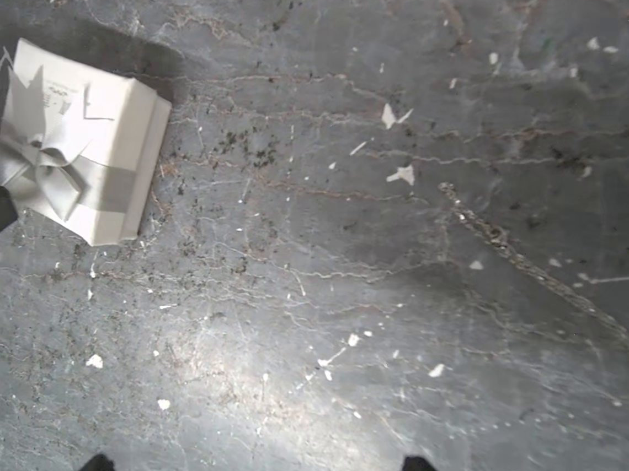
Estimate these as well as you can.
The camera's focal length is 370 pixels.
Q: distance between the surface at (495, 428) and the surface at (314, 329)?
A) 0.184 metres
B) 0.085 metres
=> B
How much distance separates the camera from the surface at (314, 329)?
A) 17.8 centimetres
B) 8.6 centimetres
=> A
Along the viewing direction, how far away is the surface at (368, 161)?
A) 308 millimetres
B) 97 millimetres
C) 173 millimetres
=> C
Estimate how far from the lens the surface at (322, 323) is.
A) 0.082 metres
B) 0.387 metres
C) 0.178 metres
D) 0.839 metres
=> C
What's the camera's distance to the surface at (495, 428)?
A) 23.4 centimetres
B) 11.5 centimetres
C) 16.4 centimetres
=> C
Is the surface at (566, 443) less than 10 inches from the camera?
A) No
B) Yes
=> B
